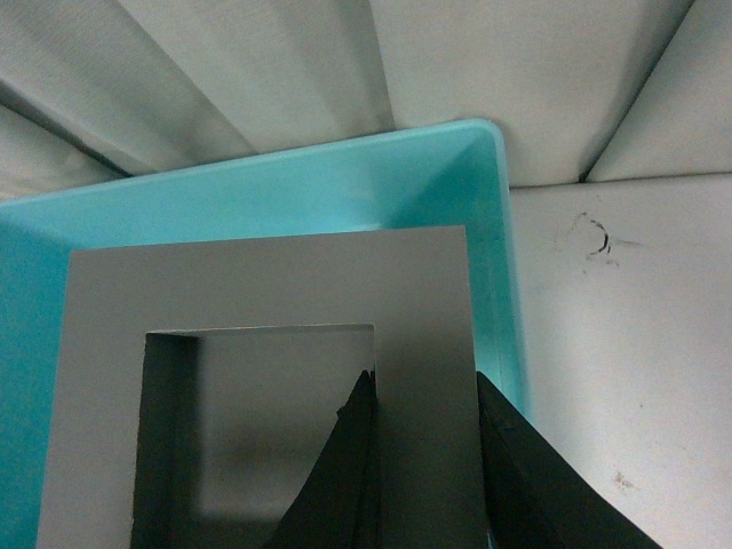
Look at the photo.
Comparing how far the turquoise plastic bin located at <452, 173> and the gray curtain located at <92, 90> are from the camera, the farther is the turquoise plastic bin.
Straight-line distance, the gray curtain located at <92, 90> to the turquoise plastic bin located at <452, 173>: 17.8cm.
